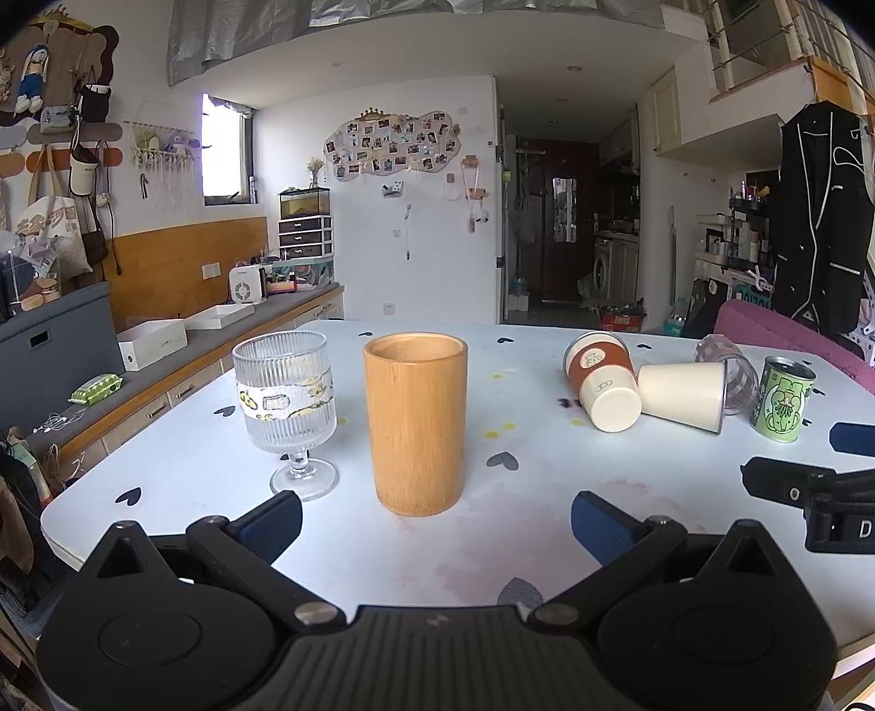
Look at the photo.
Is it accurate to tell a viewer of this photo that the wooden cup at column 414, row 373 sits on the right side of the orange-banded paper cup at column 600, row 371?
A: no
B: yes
A

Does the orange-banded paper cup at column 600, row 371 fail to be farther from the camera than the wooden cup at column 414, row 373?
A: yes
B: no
B

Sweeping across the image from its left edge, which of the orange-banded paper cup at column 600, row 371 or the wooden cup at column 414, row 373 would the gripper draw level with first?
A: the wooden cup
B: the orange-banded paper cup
A

